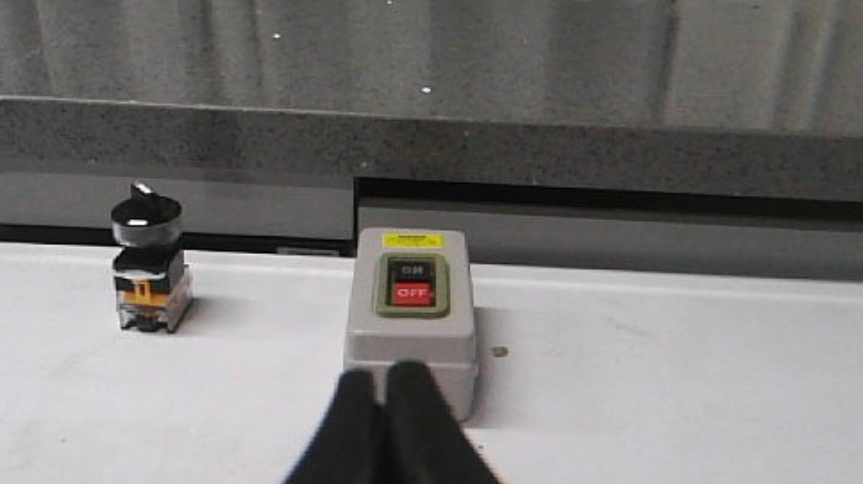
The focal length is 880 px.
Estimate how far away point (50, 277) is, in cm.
51.3
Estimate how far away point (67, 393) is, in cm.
41.6
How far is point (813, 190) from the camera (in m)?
0.497
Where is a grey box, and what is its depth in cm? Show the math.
Pixel: (410, 338)
Opposite edges: (348, 318), (476, 328)
Apparent size = √((476 - 348)² + (328 - 318)²) = 128 px
Physical size ≈ 5.7 cm
Depth = focal length × physical size / apparent size = 880 × 5.7 / 128 = 39.2 cm
